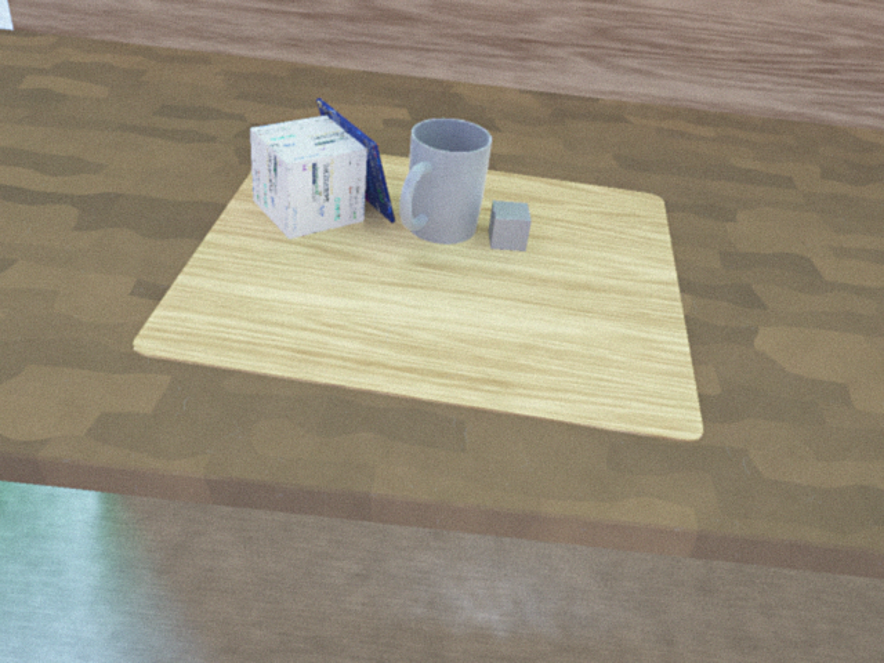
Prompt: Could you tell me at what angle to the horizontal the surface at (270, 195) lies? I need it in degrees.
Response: 90

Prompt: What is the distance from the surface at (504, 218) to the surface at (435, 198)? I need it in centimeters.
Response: 6.4

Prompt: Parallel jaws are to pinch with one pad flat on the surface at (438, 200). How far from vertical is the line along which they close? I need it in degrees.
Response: 88

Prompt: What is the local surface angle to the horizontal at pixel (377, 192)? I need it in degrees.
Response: 74

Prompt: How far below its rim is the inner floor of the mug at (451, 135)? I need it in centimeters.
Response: 8.9

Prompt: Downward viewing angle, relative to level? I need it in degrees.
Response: 37

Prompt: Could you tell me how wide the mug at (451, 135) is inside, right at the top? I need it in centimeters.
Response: 6.6

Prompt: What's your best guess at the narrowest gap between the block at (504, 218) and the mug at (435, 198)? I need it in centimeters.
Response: 0.9

